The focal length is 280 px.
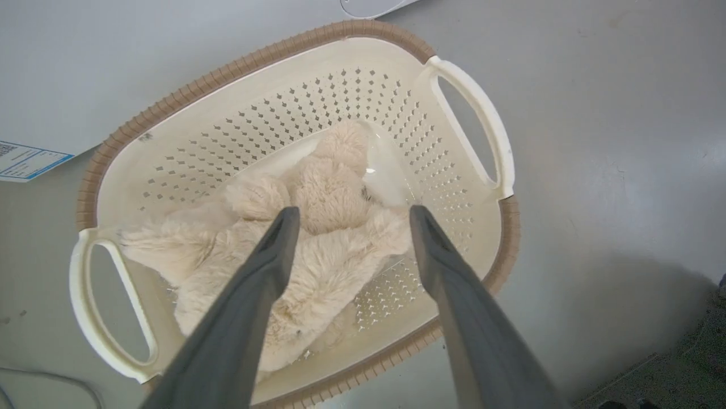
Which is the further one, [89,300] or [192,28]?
[192,28]

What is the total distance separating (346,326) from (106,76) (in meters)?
0.329

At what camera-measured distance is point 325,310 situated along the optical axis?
0.188 m

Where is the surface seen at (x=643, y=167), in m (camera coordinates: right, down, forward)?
(0.391, -0.041, 0.362)

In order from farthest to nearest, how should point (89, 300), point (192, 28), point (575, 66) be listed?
point (575, 66), point (192, 28), point (89, 300)

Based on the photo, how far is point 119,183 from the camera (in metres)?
0.219

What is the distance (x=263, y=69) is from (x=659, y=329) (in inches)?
22.38

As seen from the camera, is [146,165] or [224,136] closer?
[146,165]

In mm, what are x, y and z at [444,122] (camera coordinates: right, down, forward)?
(77, -67, 249)

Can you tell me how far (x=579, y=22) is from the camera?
0.377 meters

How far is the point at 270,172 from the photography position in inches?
14.01

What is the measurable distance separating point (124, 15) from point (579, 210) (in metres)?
0.526

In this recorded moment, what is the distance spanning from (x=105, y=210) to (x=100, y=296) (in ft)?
0.780

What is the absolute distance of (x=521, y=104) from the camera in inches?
14.57

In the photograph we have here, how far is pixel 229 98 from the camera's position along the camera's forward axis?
0.238 meters

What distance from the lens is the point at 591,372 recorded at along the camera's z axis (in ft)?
1.128

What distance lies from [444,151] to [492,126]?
0.070m

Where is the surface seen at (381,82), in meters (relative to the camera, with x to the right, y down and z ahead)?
(0.022, -0.115, 0.275)

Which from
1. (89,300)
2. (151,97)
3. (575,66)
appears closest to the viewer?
(89,300)

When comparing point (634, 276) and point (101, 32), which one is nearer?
point (101, 32)

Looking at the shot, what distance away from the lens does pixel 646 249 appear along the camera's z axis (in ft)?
1.159

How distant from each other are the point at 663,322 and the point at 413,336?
16.06 inches

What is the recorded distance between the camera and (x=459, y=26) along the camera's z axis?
1.235ft
